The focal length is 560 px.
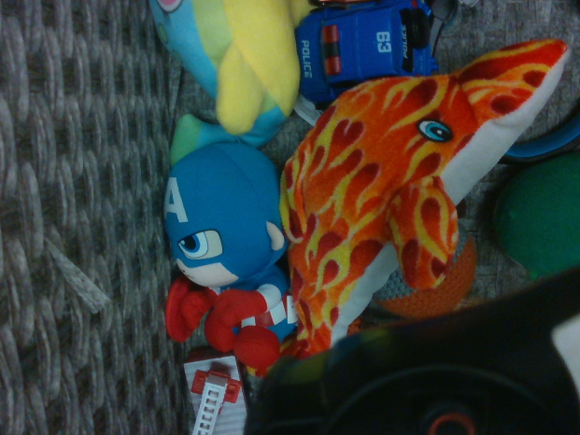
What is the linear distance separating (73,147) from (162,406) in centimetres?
21.7

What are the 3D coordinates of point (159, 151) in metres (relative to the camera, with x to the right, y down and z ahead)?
(-0.091, -0.046, 0.393)

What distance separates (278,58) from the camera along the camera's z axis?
35.4 cm

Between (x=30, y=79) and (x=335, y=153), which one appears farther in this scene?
(x=335, y=153)

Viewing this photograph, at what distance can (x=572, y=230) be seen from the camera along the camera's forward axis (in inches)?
13.92

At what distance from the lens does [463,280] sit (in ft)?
1.258

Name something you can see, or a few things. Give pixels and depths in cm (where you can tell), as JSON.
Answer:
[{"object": "fiery orange dolphin", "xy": [391, 174], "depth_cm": 31.1}, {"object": "blue toy car", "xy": [368, 53], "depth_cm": 34.7}, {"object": "black gamepad", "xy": [408, 379]}, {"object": "blue doll", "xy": [222, 206], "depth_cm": 35.6}]

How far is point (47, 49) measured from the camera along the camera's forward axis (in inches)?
10.08

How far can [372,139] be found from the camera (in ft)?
1.052

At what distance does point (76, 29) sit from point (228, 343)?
236mm

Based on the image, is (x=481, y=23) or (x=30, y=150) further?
(x=481, y=23)

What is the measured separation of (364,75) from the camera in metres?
0.350

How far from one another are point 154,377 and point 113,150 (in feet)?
0.544

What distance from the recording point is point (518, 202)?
37.7cm

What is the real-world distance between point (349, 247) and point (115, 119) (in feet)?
0.510

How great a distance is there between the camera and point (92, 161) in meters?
0.299

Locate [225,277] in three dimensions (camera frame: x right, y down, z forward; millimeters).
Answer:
(-43, 41, 380)

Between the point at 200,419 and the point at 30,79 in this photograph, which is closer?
the point at 30,79
